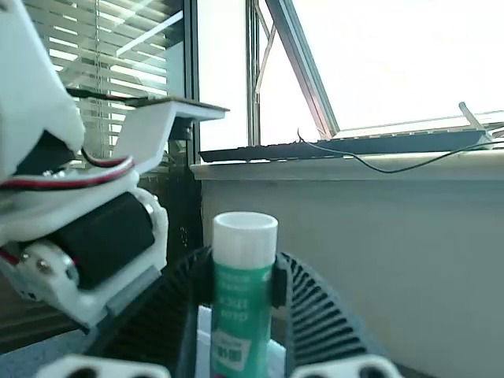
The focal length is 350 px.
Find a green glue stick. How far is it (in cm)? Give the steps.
Position in the image: (244, 250)
Edge pixels: (214, 294), (270, 296)
Size in pixels = sqrt((270 - 214)^2 + (296 - 294)^2) = 56 px
Physical size ≈ 1.8 cm
Depth = focal length * physical size / size in pixels = 350 * 1.8 / 56 = 11.2 cm
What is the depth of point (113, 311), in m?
0.131
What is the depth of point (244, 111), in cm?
84.5
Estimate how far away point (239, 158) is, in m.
0.592
